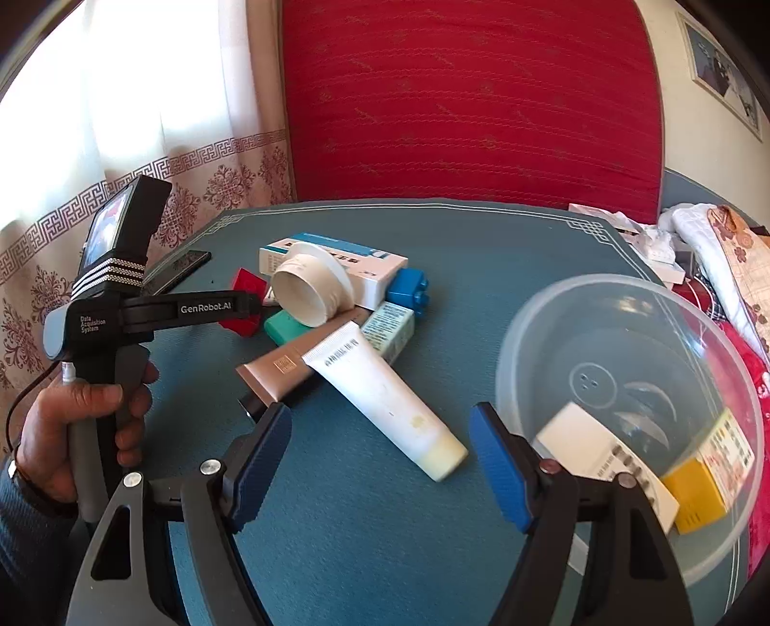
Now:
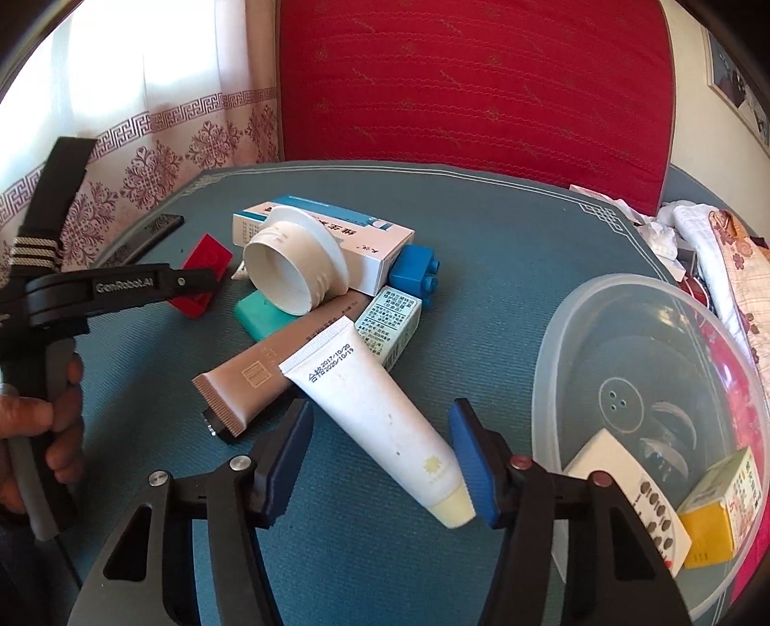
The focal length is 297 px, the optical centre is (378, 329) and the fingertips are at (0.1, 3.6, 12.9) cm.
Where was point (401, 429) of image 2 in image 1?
[392, 394]
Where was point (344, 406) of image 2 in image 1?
[351, 383]
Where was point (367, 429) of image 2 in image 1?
[368, 398]
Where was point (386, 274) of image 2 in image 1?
[384, 292]
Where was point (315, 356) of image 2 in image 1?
[329, 348]
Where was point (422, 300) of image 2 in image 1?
[414, 311]
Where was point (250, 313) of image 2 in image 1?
[277, 327]
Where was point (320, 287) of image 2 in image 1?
[333, 303]
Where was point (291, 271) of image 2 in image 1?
[309, 292]
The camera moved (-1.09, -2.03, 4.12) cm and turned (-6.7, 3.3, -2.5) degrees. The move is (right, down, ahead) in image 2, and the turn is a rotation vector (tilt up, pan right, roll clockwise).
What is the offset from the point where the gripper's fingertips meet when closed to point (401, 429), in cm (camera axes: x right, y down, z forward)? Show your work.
Match in image 1: (392, 394)
Lens distortion: small
Corrected for the turn = (392, 394) rotated by (6.7, -3.3, 2.5) degrees = (373, 358)
Disparity in y = 358 - 429 = -71 px
Pixels from centre = 358 - 329 = 29 px
Depth = (focal length * move down - pixels from centre * move ahead) / disparity = (297 * (-2.03) - 29 * 4.12) / (-71) = (-602.91 - 119.48) / (-71) = -722.39 / (-71) = 10.2 cm
Right of the camera = (x - centre x) * depth / focal length = (401 - 378) * 10.2 / 297 = 0.8 cm
Down from the camera = (y - centre y) * depth / focal length = (429 - 329) * 10.2 / 297 = 3.4 cm
From the fingertips = (right, down, depth) - fingertips = (0.8, 3.4, 10.2) - (0.1, 3.6, 12.9) = (0.7, -0.2, -2.7) cm
Between the fingers? maybe
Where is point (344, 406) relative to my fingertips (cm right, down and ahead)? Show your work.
Match in image 1: (351, 383)
Lens distortion: small
Corrected for the turn = (351, 383) rotated by (6.7, -3.3, 2.5) degrees = (333, 346)
Disparity in y = 346 - 406 = -60 px
Pixels from centre = 346 - 329 = 17 px
Depth = (focal length * move down - pixels from centre * move ahead) / disparity = (297 * (-2.03) - 17 * 4.12) / (-60) = (-602.91 - 70.04) / (-60) = -672.95 / (-60) = 11.2 cm
Right of the camera = (x - centre x) * depth / focal length = (344 - 378) * 11.2 / 297 = -1.3 cm
Down from the camera = (y - centre y) * depth / focal length = (406 - 329) * 11.2 / 297 = 2.9 cm
From the fingertips = (right, down, depth) - fingertips = (-1.3, 2.9, 11.2) - (0.1, 3.6, 12.9) = (-1.4, -0.7, -1.7) cm
Between the fingers? maybe
